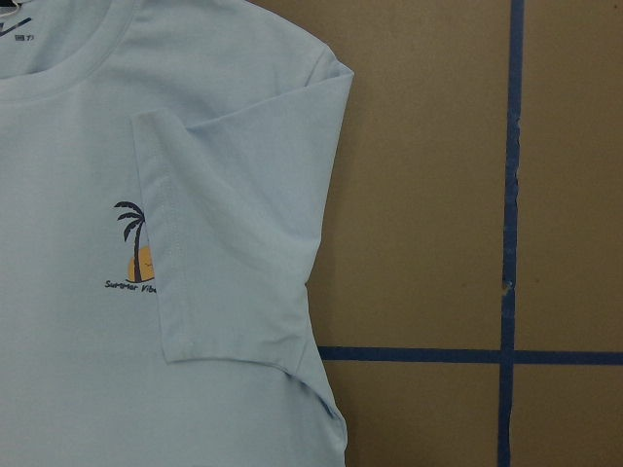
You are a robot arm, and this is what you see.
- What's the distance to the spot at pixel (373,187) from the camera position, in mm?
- 333 mm, roughly.
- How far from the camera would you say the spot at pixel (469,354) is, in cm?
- I'd estimate 33.1 cm.
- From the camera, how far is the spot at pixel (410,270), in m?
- 0.331 m.
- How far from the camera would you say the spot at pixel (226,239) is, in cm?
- Close to 32.9 cm.
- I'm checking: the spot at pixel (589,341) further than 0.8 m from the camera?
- no
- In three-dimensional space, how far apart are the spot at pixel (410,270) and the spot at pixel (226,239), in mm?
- Straight line: 137 mm.
